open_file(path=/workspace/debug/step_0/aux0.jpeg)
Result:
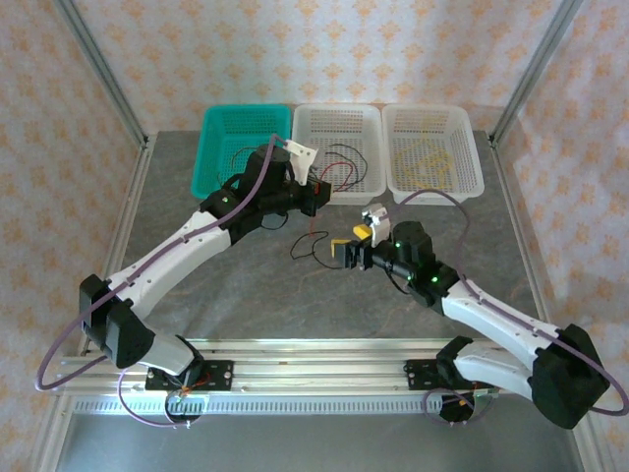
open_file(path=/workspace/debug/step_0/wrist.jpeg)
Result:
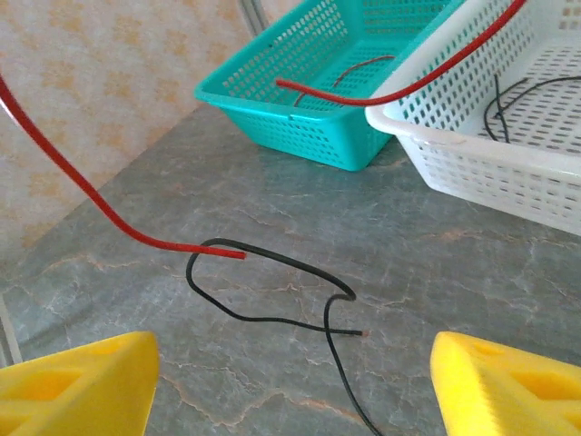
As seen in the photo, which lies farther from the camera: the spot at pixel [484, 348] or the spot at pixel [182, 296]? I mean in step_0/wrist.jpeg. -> The spot at pixel [182, 296].
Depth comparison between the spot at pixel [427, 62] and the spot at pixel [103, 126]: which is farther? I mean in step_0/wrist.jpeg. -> The spot at pixel [103, 126].
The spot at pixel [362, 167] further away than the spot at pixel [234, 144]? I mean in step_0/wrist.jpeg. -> No.
